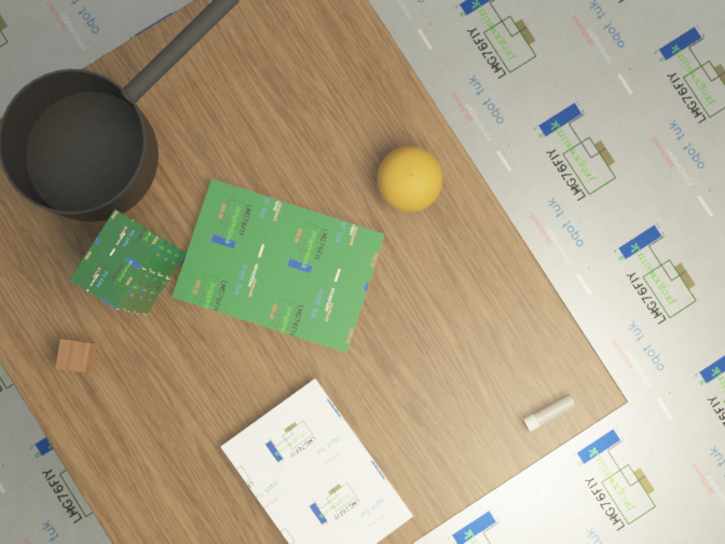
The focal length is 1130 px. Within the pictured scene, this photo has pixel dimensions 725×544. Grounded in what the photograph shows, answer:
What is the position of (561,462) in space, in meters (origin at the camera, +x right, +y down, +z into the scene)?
(0.364, 0.348, 2.050)

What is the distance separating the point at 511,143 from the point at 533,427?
84.9 centimetres

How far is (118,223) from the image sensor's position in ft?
4.023

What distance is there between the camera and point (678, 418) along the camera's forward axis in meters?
2.056

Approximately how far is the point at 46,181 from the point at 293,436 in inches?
17.19

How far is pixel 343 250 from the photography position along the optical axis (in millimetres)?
1388

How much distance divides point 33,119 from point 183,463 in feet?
1.507

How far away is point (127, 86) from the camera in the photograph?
51.88 inches

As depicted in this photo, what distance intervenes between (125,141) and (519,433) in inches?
23.81

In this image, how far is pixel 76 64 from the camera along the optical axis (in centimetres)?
210.5

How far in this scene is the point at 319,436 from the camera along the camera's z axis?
136.2 cm

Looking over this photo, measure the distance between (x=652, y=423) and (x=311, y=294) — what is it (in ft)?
3.056

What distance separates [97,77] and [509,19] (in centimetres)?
101.0

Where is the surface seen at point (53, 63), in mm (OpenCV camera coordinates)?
(-572, -386, 2105)

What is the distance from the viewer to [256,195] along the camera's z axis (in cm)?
139.3

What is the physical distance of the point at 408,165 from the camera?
133.3 cm

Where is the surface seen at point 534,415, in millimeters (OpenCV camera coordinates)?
(210, 174, 1368)

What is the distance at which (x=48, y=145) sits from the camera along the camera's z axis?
1404mm
